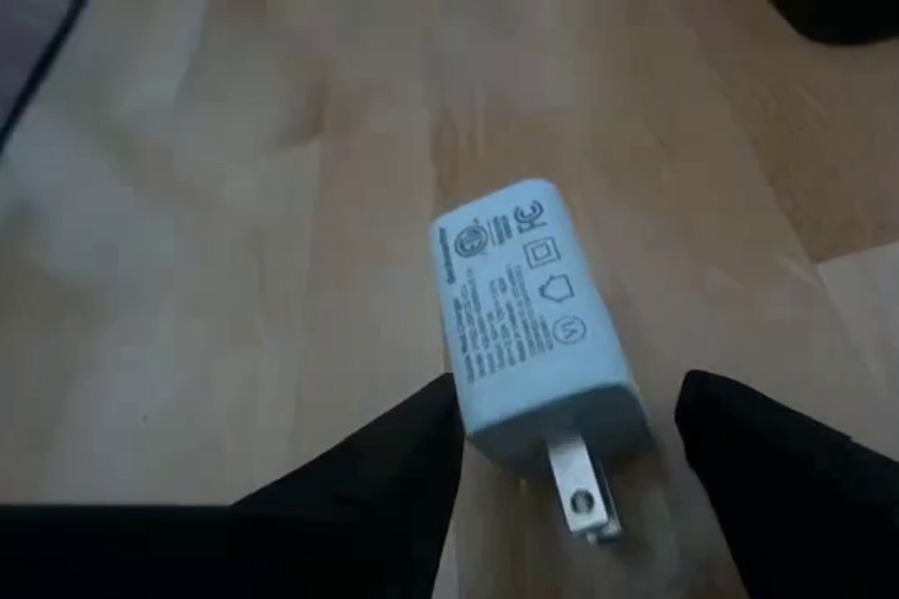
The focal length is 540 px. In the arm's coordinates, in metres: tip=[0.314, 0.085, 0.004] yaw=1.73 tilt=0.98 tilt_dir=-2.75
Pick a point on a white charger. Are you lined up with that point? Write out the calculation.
White charger: at (546, 390)
Where the gripper would land if lowered vertically: (577, 393)
Offset right in the image: about 0.005 m (measured in the arm's xy plane; from this camera angle, the point appears left of the landing spot)
Offset up in the image: about -0.016 m
Image right, in the arm's axes = (cos(yaw), sin(yaw)) = (cos(1.73), sin(1.73)) = (-0.159, 0.987)
Image up, in the arm's axes = (-sin(yaw), cos(yaw)) = (-0.987, -0.159)
Move = offset right * image right + offset up * image up = 0.005 * (-0.159, 0.987) + (-0.016) * (-0.987, -0.159) = (0.015, 0.007) m
New position = tip + move = (0.314, 0.085) + (0.015, 0.007) = (0.329, 0.092) m
Distance to move = sqrt(0.015^2 + 0.007^2) = 0.017 m
Lined up (within 0.02 m)? 0.017 < 0.02, so yes
